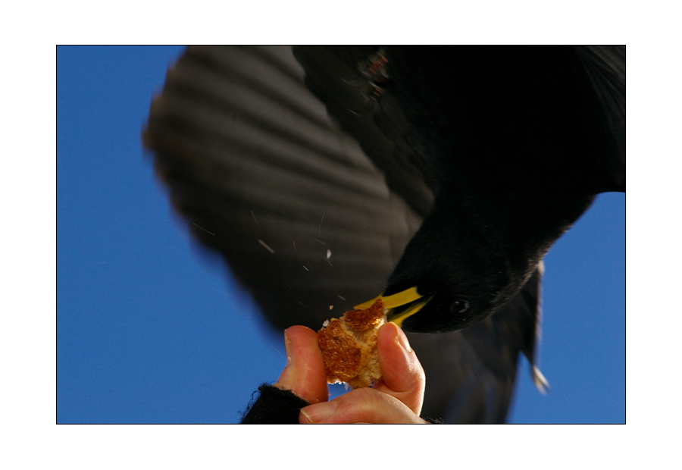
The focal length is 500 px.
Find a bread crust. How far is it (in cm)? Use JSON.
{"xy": [352, 346], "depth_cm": 19.8}
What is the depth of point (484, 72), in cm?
23.1
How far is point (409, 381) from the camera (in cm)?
20.4
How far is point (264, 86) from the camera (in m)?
0.256
